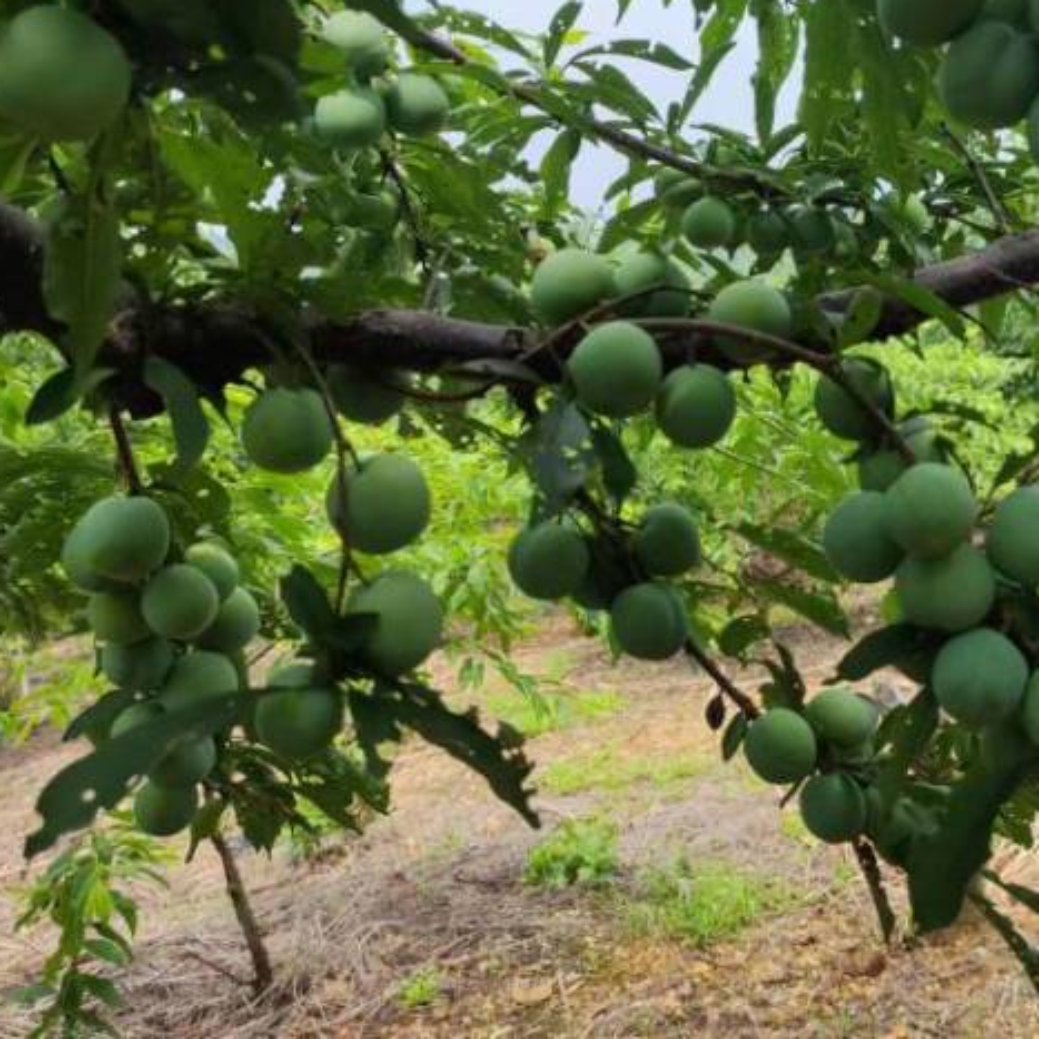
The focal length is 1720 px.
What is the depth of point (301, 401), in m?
0.68
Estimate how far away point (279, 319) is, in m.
0.69
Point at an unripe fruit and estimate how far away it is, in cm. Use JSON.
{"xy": [58, 74], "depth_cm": 47.2}
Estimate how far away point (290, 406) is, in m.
0.68
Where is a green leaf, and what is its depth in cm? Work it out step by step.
Location: (119, 768)
Opposite edges: (23, 842), (245, 693)
Size in pixels = √((245 - 23)² + (842 - 693)²) = 267 px
Real size ≈ 8.7 cm
Depth = focal length · real size / size in pixels = 1720 · 8.7 / 267 = 56.0 cm
